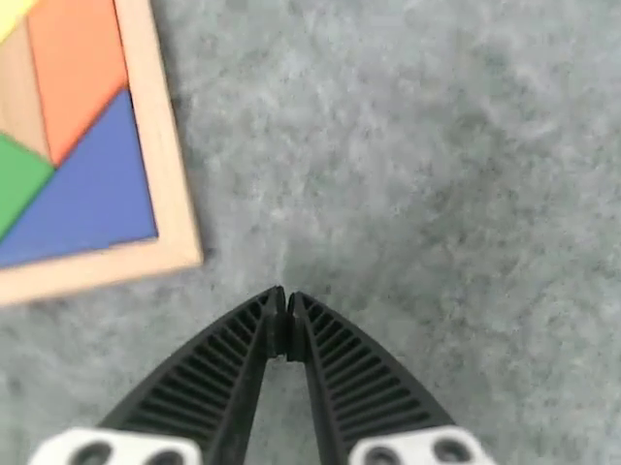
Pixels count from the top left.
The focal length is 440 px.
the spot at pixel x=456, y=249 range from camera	15 centimetres.
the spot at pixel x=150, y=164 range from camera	14 centimetres.
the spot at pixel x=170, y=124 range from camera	14 centimetres.
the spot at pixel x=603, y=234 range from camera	15 centimetres.
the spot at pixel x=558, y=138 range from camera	16 centimetres.
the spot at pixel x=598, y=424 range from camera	15 centimetres.
